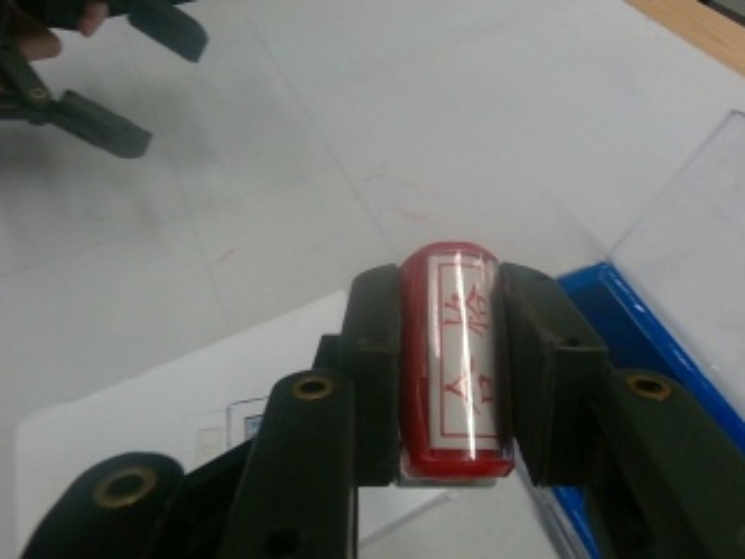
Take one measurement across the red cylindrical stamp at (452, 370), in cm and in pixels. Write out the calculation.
Physical size ≈ 4.2 cm
Edge pixels: (445, 243), (458, 477)
Apparent size = √((458 − 445)² + (477 − 243)²) = 234 px
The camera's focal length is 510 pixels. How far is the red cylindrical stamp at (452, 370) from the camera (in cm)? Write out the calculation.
Depth = focal length × physical size ÷ apparent size = 510 × 4.2 ÷ 234 = 9.2 cm
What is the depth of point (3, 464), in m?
0.204
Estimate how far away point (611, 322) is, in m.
0.227
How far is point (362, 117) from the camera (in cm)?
33.6
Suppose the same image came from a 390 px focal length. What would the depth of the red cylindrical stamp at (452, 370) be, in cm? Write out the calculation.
Depth = focal length × physical size ÷ apparent size = 390 × 4.2 ÷ 234 = 7.0 cm
